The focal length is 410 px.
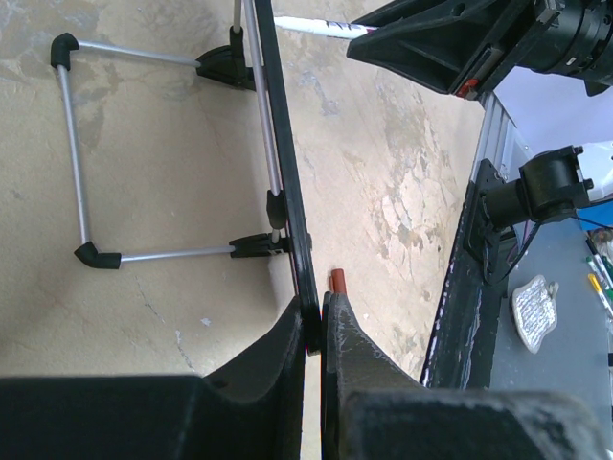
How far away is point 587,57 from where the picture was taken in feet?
0.84

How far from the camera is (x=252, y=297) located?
1.078 feet

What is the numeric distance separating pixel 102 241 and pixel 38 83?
0.11m

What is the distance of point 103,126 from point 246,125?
0.12 metres

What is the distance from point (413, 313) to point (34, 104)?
0.38 metres

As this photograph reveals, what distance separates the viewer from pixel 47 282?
250mm

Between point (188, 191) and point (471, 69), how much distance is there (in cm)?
22.2

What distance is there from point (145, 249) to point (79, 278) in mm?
43

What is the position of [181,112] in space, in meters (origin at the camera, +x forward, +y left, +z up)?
(0.337, 0.098, 0.093)

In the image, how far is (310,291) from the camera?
13.2 cm

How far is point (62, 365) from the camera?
0.24 m

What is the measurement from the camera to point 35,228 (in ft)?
0.83

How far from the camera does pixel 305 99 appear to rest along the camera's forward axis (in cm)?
43.2

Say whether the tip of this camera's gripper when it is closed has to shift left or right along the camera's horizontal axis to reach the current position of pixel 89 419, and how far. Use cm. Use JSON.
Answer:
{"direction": "left", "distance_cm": 2.3}

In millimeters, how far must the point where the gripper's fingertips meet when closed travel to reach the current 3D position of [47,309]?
182

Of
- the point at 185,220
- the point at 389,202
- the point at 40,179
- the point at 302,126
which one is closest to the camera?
the point at 40,179

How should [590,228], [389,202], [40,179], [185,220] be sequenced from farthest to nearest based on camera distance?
[590,228] > [389,202] > [185,220] > [40,179]

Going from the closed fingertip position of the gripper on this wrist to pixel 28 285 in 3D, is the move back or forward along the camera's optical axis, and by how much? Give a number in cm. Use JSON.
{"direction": "forward", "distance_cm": 9.6}

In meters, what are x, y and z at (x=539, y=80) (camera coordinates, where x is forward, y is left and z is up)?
(0.715, -0.428, 0.275)

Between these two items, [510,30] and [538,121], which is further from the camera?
[538,121]

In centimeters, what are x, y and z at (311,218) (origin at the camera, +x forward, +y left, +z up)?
(39.1, -0.6, 1.1)

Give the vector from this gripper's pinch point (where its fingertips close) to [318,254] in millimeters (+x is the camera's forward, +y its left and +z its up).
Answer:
(236, -6, 4)

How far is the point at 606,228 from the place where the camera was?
0.89 m

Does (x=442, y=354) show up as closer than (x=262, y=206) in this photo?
No

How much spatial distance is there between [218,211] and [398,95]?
34.4 cm

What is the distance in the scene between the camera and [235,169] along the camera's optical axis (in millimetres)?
353

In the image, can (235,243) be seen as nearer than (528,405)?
No
